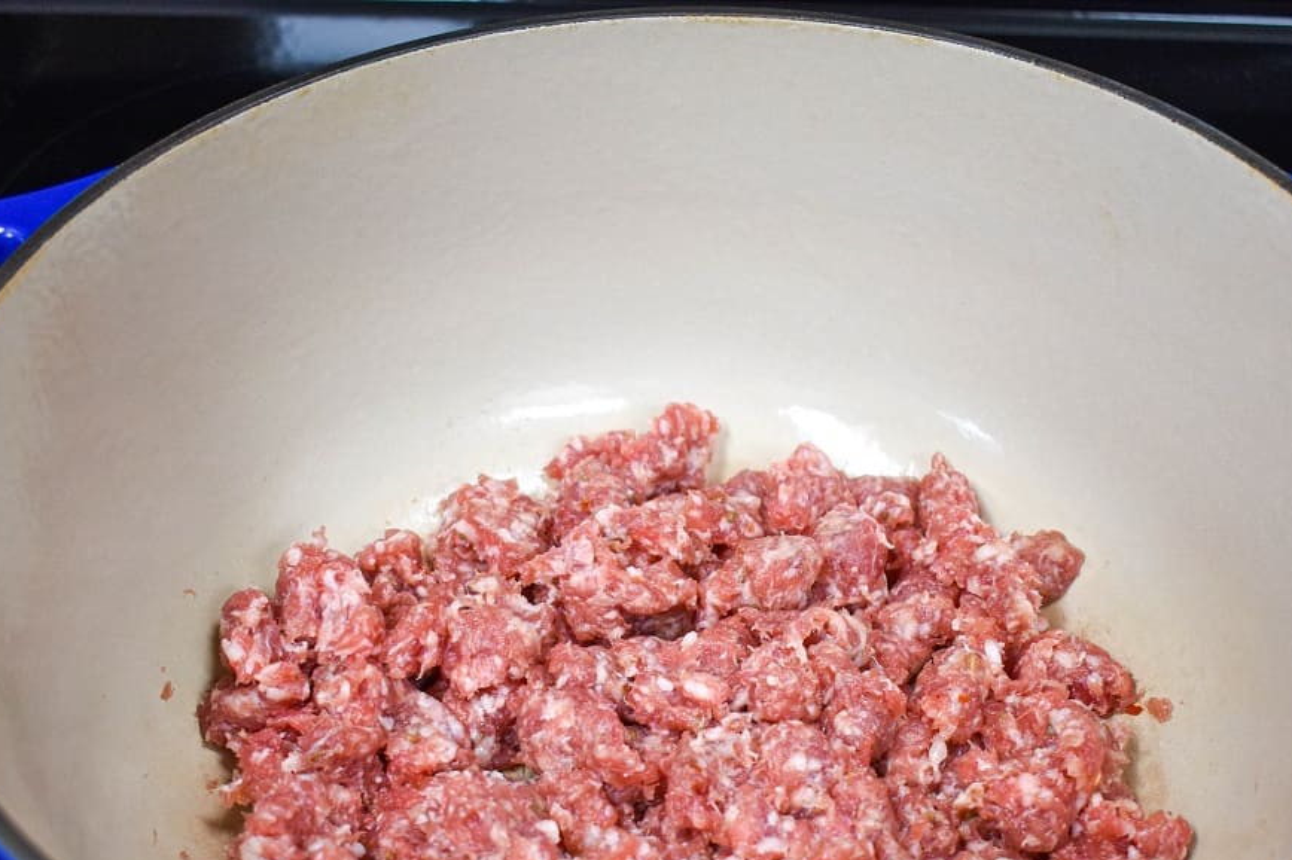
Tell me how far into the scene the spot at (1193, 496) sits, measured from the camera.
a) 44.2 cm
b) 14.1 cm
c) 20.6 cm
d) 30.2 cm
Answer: a
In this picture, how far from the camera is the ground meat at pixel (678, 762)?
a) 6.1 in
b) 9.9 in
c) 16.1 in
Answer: c
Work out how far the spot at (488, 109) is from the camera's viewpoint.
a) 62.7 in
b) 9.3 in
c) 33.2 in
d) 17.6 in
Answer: d
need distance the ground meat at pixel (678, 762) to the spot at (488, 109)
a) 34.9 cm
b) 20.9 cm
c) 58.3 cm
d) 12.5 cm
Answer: d
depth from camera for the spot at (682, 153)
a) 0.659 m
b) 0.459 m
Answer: b
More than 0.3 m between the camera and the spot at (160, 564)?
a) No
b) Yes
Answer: b
